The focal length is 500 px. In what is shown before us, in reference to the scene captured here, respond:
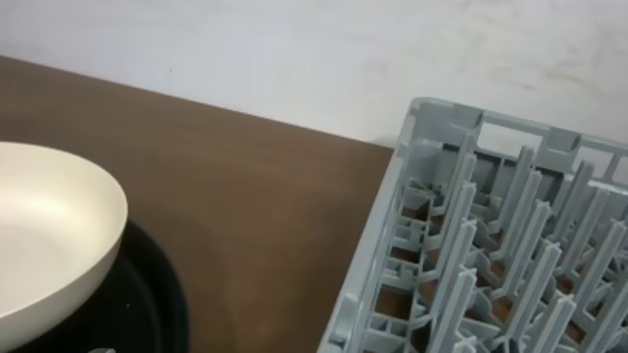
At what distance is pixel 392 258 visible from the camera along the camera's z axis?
389 millimetres

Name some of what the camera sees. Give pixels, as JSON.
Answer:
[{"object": "rack", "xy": [593, 321]}]

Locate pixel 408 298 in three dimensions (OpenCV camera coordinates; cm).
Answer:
(7.0, 9.0, 36.3)

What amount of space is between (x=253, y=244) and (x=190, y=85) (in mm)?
323

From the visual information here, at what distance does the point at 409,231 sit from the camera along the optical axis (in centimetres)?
42.8

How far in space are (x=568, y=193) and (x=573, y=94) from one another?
0.492ft

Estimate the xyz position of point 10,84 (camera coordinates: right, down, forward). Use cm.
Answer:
(-36.7, -11.2, 64.1)

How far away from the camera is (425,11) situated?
548 mm

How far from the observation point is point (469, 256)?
39.7 centimetres

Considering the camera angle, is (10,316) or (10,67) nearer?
(10,316)

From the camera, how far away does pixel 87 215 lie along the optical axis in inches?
14.86

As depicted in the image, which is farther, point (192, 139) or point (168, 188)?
point (192, 139)

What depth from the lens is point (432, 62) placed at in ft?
1.870

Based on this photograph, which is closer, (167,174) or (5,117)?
(167,174)

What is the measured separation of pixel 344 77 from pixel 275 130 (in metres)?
0.107

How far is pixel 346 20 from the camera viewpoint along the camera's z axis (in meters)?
0.575

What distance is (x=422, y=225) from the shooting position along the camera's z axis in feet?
1.448

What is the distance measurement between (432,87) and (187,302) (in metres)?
0.377
